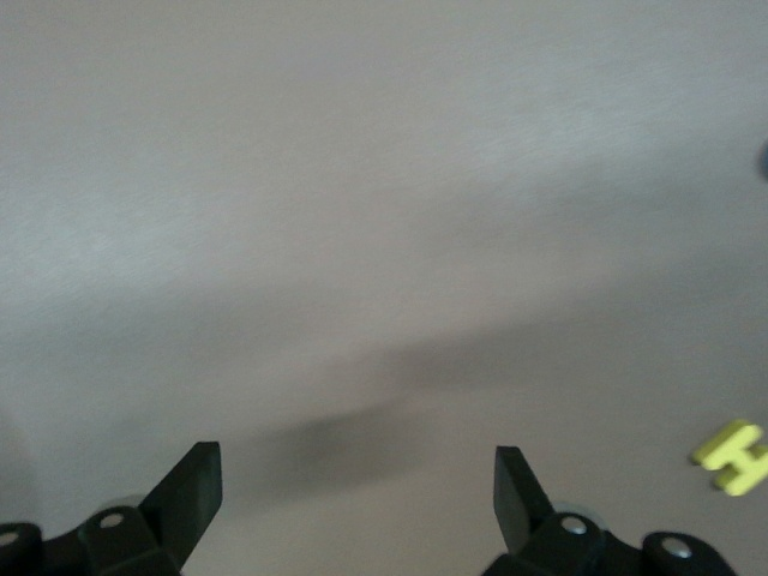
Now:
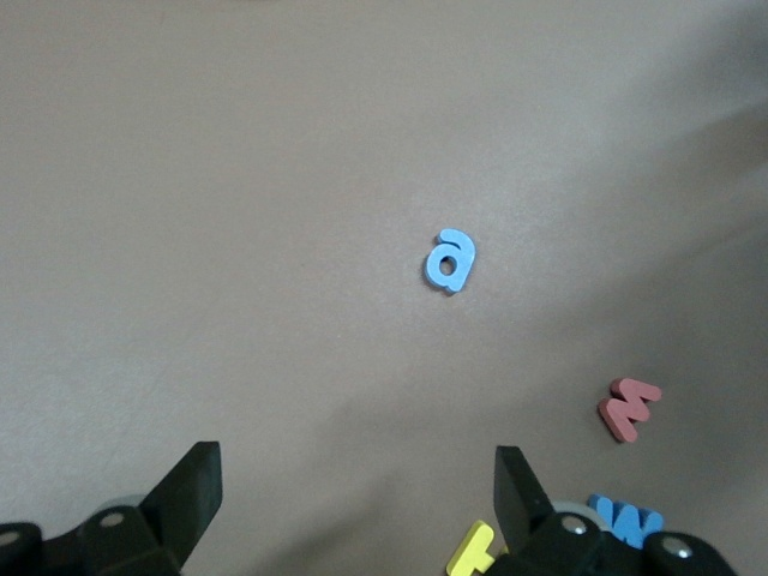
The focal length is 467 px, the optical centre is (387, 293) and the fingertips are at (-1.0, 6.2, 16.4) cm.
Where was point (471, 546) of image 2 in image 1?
[732, 440]
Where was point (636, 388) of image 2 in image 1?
out of view
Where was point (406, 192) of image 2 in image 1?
out of view
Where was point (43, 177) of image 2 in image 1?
out of view
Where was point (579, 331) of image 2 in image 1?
out of view
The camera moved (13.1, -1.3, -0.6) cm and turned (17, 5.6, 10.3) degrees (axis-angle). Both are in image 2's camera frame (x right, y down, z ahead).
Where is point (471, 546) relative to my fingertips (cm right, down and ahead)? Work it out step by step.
Match in image 1: (732, 440)
Lens distortion: small
Without the rotation = (732, 440) rotated by (-17, -5.6, -10.3) degrees = (737, 526)
Parallax in x = 737 - 471 = 266 px
Pixels from centre = 737 - 387 = 350 px
Depth = (focal length · move right - pixels from centre · move ahead) / parallax = (467 · 13.1 - 350 · (-0.6)) / 266 = (6117.7 - (-210)) / 266 = 6327.7 / 266 = 23.8 cm
Right of the camera ≈ 4.3 cm
Down from the camera ≈ 13.1 cm
Offset = (right, down, depth) - fingertips = (4.3, 13.1, 23.8) - (-1.0, 6.2, 16.4) = (5.3, 6.9, 7.4) cm
Between the fingers? no
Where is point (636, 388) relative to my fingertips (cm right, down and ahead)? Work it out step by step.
Match in image 1: out of view, so can't triangulate
Depth ≈ 25.8 cm
Right of the camera ≈ 13.9 cm
Down from the camera ≈ 5.3 cm
Offset = (right, down, depth) - fingertips = (13.9, 5.3, 25.8) - (-1.0, 6.2, 16.4) = (14.9, -0.9, 9.4) cm
Between the fingers? no
